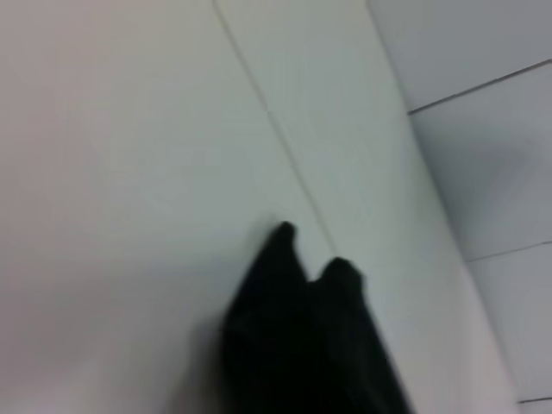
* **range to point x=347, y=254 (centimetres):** 46.5
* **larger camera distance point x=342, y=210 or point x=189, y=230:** point x=342, y=210
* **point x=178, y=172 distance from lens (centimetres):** 26.4
